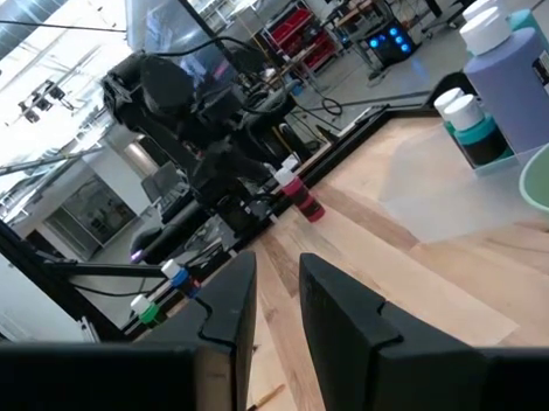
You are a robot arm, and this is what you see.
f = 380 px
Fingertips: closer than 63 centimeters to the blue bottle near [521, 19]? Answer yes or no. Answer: yes
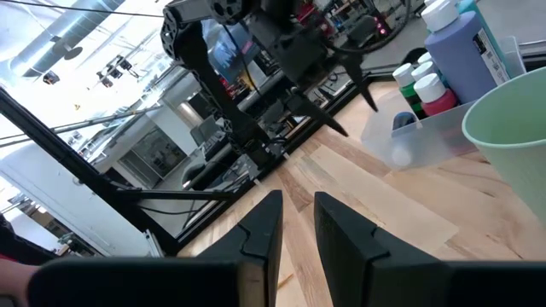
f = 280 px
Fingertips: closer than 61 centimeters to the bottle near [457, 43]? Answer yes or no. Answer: yes
